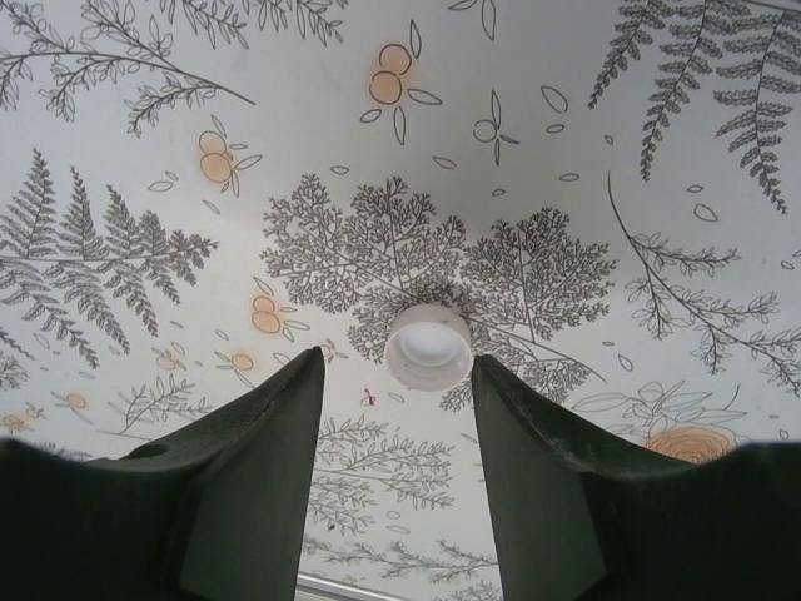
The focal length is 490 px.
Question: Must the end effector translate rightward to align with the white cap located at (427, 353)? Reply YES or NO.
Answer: YES

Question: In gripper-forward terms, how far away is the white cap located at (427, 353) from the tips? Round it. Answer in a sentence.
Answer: Projected onto the approach axis, the distance from the fingertips to the white cap located at (427, 353) comes to 0.02 m.

